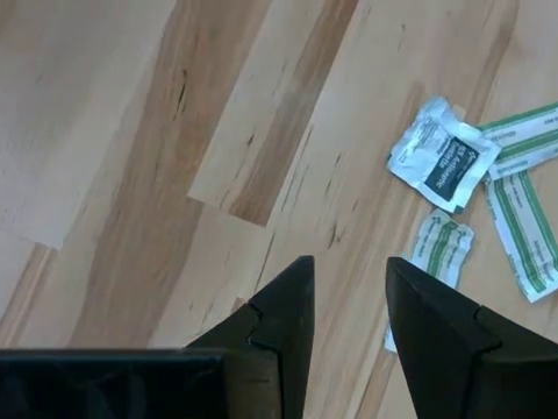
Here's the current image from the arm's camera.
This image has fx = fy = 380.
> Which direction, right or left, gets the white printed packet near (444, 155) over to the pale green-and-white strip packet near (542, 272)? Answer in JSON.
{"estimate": "right"}
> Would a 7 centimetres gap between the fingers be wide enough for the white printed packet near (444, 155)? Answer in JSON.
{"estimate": true}
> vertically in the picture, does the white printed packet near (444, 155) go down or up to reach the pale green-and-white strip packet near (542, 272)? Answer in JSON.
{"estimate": "down"}
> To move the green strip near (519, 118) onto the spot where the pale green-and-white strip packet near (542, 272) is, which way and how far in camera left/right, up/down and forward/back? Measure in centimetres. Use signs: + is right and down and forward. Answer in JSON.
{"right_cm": 1.5, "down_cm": 9.9, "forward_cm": 0.0}
